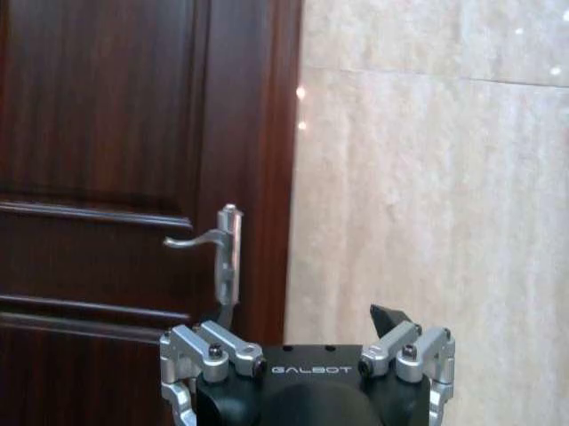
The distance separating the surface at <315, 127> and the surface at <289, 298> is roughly 20.7 cm.
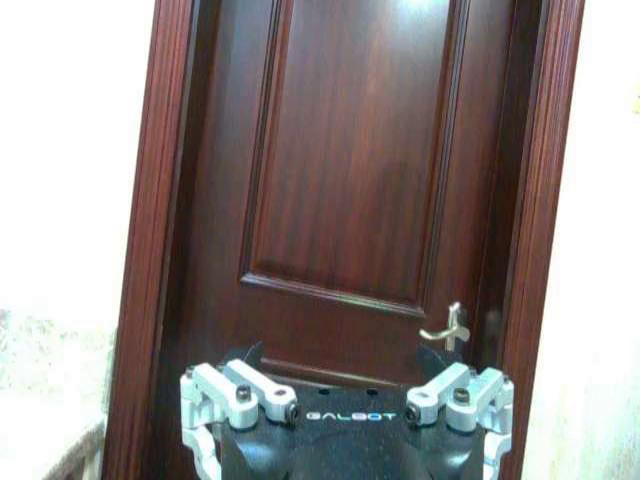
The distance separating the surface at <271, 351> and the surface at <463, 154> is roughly 57.0 cm.
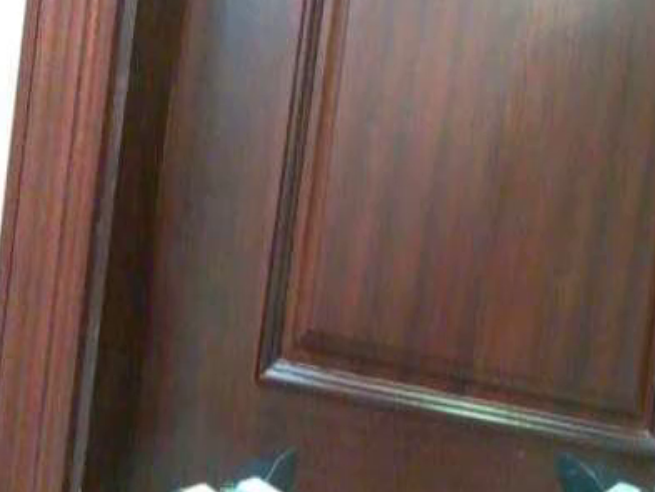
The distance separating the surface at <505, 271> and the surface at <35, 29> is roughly 44.9 cm.
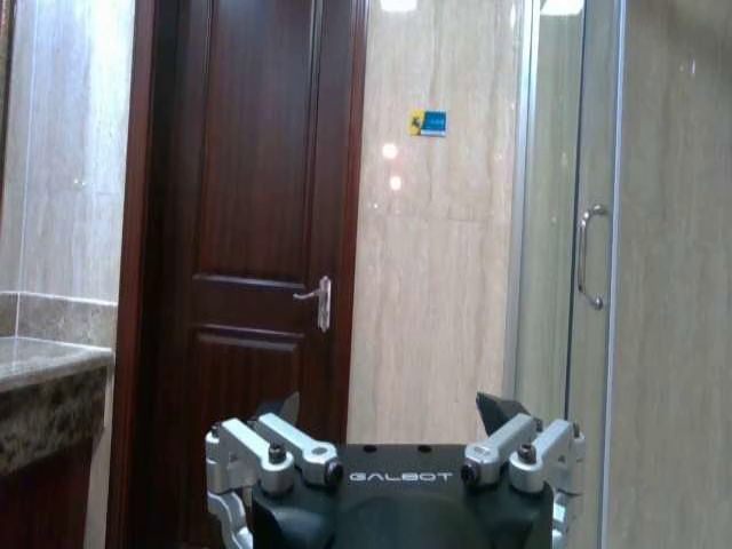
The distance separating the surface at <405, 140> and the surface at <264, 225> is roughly 56.9 cm.
